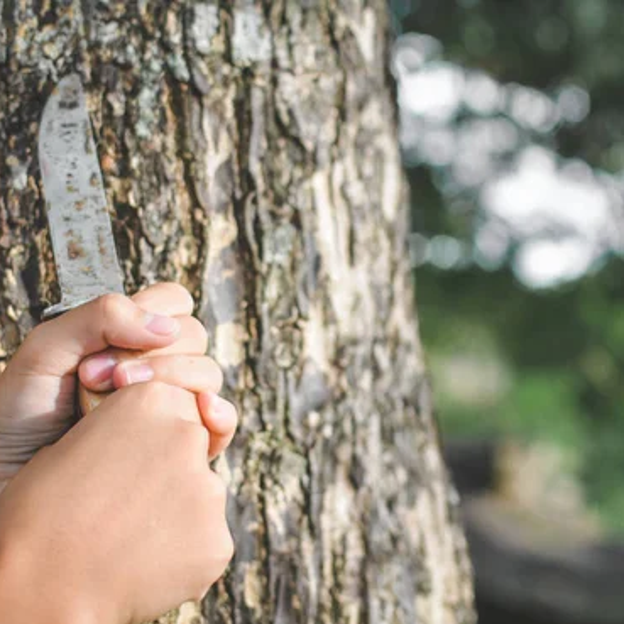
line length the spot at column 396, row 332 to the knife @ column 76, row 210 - 189 mm
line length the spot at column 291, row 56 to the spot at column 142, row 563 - 252 mm
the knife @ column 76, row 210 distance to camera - 560 mm
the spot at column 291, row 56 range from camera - 631 mm
